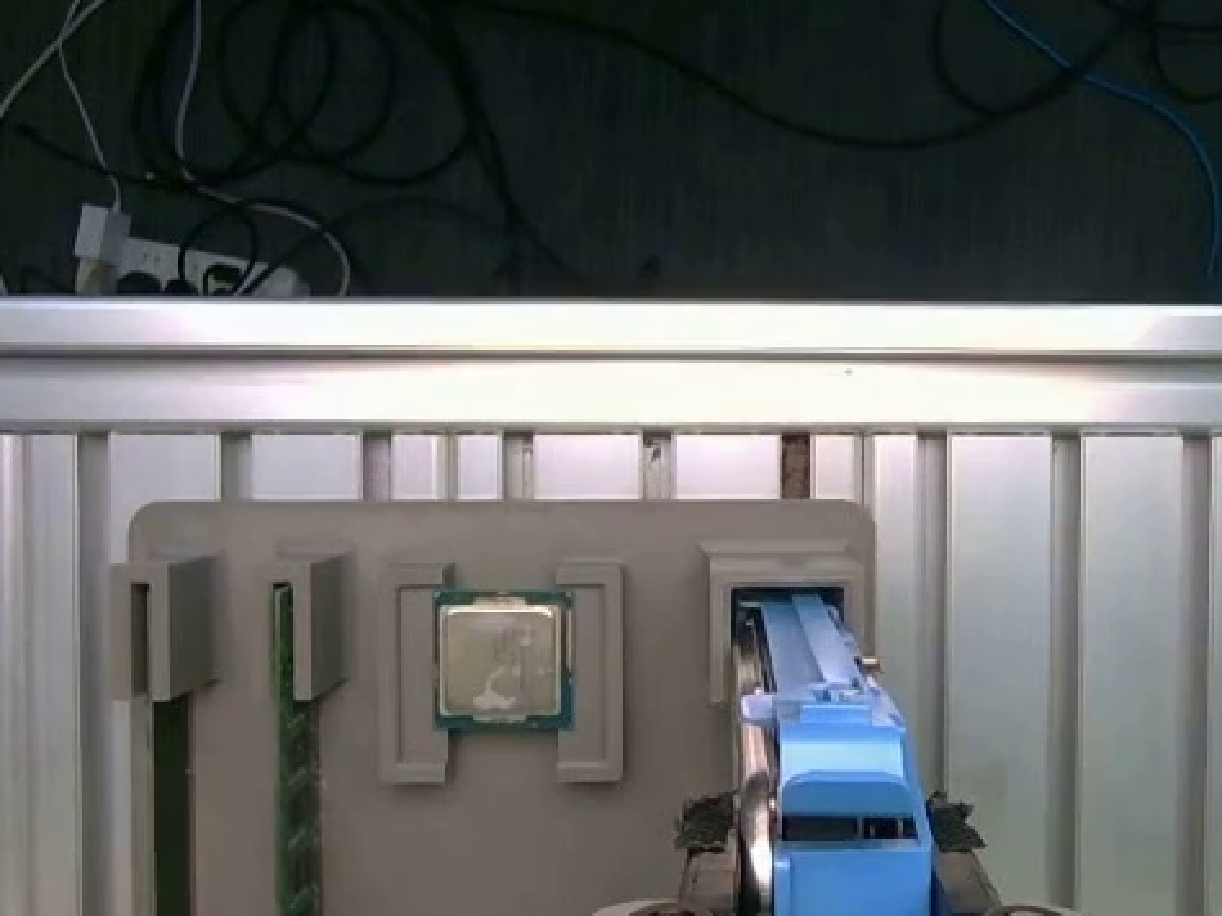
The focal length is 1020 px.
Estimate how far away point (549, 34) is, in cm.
109.2
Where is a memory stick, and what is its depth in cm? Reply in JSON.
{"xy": [299, 775], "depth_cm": 26.5}
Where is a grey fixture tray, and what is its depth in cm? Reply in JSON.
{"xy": [608, 855], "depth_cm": 28.5}
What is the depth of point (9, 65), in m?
1.08
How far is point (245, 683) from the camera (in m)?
0.28
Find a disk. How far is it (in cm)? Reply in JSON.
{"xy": [824, 855], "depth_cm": 13.0}
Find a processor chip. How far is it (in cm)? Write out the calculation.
Location: (502, 659)
Edges: (436, 659), (569, 659)
Size in pixels = 569 − 436 = 133 px
True size ≈ 3.5 cm
Depth = focal length × true size / size in pixels = 1020 × 3.5 / 133 = 26.8 cm
